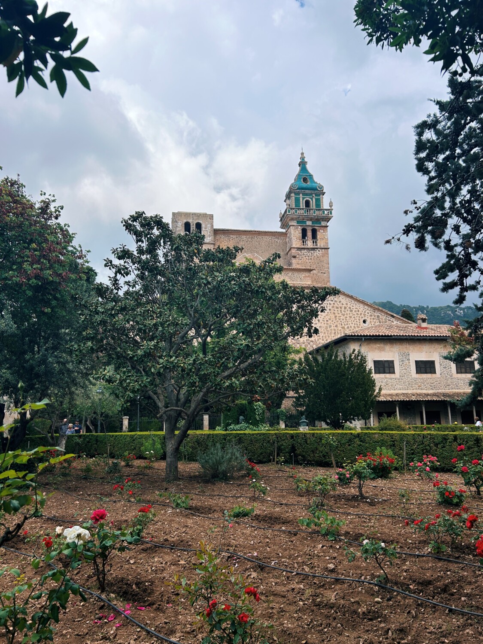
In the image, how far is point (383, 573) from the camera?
453cm

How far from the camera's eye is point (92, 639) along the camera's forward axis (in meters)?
3.65

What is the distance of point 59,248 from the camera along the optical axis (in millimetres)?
11891

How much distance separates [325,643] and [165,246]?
9.60 meters

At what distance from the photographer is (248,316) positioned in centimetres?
1141

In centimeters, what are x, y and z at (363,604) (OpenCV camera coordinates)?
(107, 249, 403)

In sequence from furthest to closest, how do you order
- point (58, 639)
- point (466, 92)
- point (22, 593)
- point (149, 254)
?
point (149, 254) → point (466, 92) → point (22, 593) → point (58, 639)

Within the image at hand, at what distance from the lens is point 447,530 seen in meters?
5.28

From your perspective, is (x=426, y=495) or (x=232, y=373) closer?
(x=426, y=495)

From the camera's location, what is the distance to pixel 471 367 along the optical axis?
86.9ft

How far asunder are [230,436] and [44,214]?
8922 mm

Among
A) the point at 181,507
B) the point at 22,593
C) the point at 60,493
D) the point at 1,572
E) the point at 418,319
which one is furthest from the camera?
the point at 418,319

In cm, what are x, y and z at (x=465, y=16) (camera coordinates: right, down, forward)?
(173, -235, 352)

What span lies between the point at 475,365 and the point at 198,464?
762 inches

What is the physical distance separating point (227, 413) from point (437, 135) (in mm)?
22360

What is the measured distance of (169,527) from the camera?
21.5 ft

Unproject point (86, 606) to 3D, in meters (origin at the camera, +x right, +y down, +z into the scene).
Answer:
(-1.42, 2.61, 4.20)

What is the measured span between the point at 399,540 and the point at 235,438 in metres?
9.54

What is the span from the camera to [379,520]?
6746mm

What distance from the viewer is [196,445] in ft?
52.7

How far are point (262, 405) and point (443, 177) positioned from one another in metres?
20.6

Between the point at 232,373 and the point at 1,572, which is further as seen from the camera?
the point at 232,373
